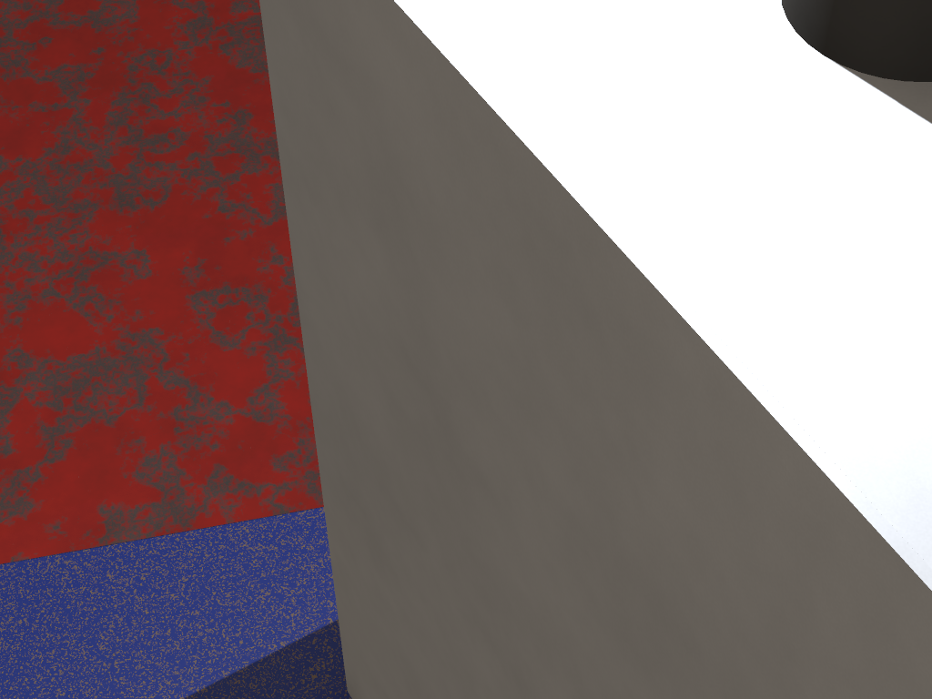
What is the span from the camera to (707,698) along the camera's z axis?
578 mm

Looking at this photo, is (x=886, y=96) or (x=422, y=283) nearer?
(x=886, y=96)

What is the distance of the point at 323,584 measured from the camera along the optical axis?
1.131 meters

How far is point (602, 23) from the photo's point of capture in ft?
1.832

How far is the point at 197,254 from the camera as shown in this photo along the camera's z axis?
2202 mm

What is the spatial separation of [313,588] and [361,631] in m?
0.154

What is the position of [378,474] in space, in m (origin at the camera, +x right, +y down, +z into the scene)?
(-0.039, 0.056, 0.817)

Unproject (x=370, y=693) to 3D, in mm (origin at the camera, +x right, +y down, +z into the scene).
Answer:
(-54, 194, 1026)

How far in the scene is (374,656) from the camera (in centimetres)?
97.9

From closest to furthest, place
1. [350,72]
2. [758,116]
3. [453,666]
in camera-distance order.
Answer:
[758,116], [350,72], [453,666]

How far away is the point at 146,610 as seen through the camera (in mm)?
1121

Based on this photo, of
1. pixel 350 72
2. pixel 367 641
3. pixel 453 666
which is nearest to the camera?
pixel 350 72

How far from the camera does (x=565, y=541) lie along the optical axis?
634 millimetres

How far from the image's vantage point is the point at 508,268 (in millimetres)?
576

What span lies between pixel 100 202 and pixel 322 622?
1254 millimetres

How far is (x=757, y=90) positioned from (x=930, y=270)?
0.083m

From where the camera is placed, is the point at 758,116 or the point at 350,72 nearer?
the point at 758,116

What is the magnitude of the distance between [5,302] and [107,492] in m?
0.319

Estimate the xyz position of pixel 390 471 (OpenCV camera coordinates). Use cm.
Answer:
(-3.3, 5.4, 79.7)

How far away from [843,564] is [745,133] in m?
0.136

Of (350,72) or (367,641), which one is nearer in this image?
(350,72)

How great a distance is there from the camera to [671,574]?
1.843 feet

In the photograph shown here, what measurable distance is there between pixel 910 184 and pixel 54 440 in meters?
1.625
